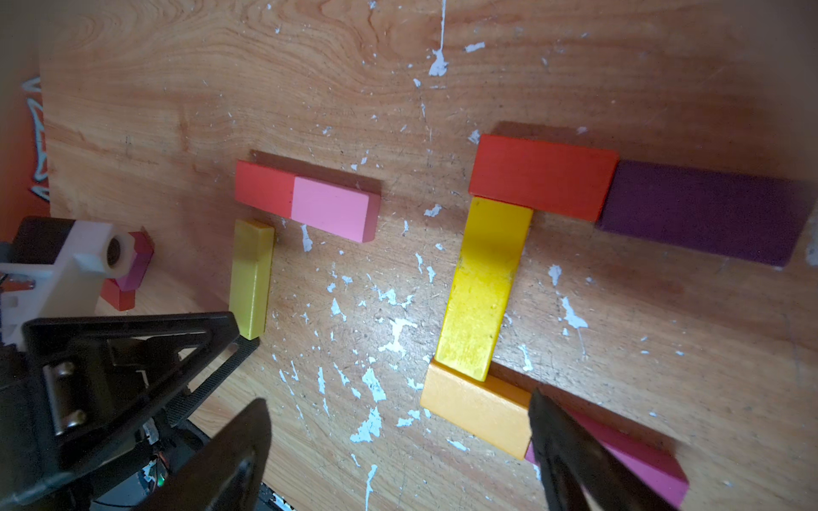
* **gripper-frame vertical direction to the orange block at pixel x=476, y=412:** down
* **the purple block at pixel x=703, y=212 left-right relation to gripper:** right
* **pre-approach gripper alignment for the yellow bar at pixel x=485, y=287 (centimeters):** 4.3 to the right and 0.4 up
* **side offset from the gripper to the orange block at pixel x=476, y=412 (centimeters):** 4.1 to the right
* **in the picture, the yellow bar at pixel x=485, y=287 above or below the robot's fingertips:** above
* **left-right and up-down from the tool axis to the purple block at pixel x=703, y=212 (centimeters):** 11.7 to the right and 5.0 up
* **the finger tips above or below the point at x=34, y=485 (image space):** above
